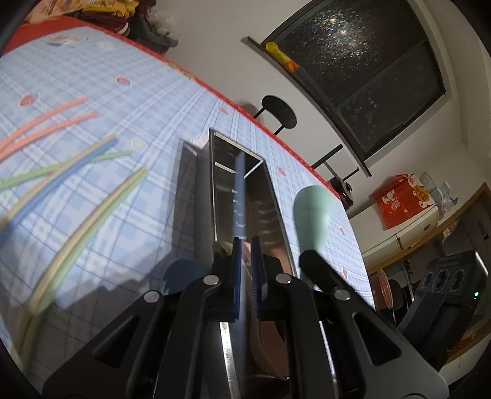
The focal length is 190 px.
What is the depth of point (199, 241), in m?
0.151
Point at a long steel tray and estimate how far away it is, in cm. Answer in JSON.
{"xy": [270, 190], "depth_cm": 23.3}
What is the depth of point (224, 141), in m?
0.225
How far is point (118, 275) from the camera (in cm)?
10.1
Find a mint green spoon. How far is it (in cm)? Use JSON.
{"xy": [313, 211], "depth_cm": 14.4}
